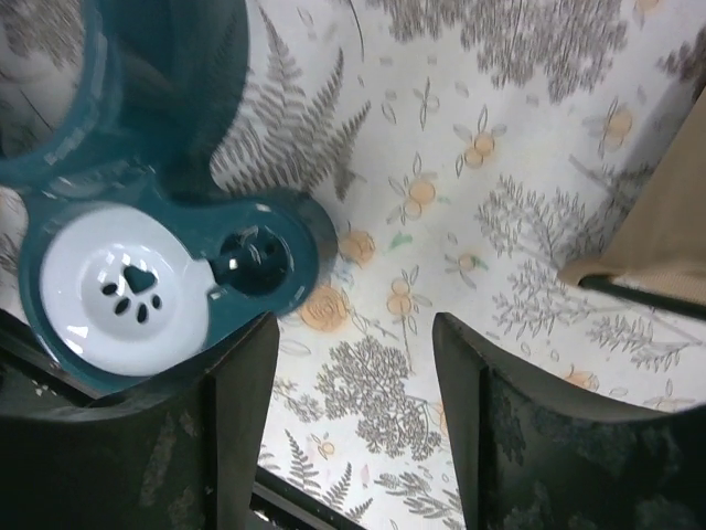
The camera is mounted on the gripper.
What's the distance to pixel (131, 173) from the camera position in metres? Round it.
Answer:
0.19
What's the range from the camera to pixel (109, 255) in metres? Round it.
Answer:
0.23
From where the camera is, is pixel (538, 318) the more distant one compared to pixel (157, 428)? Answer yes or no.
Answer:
Yes
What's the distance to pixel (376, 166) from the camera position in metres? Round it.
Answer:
0.22
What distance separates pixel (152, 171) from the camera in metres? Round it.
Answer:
0.20
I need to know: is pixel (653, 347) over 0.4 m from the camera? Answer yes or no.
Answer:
No
